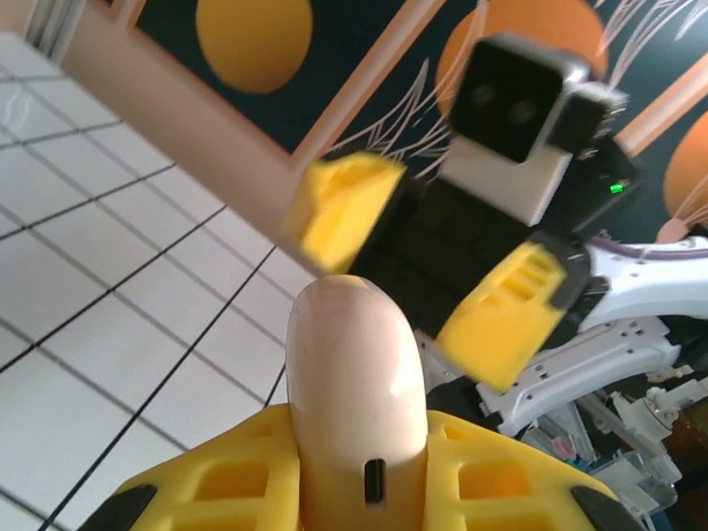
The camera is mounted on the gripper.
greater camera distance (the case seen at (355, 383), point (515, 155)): point (515, 155)
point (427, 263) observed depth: 21.5 centimetres
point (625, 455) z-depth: 78.3 centimetres
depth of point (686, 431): 344.3 centimetres
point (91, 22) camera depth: 70.6 centimetres
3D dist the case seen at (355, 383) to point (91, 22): 85.5 centimetres
